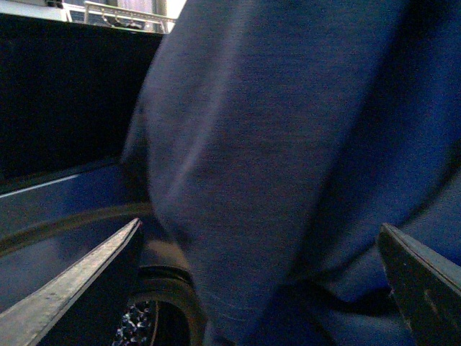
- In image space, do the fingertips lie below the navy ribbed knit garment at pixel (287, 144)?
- Yes.
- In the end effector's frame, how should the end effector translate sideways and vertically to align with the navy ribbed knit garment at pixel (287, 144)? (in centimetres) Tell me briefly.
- Shift 0.8 centimetres to the right and 3.0 centimetres up.
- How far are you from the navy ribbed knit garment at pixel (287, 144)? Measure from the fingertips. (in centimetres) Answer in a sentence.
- The navy ribbed knit garment at pixel (287, 144) sits 3.2 centimetres from the gripper's fingertips.
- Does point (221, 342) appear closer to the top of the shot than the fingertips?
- No.
